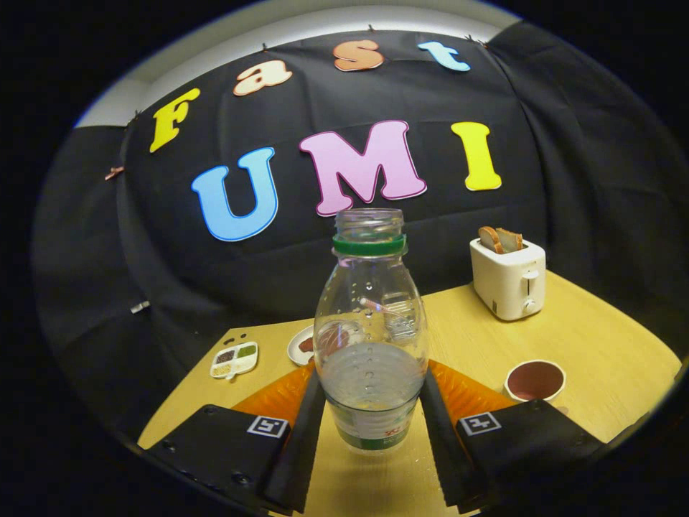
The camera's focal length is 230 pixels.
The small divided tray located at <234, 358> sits 55.3 cm from the camera.
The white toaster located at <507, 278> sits 37.4 cm from the camera.
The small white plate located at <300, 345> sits 56.7 cm from the camera.
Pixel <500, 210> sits 69.0 cm from the camera.
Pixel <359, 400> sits 9.1 cm from the camera.
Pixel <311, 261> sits 73.6 cm from the camera.
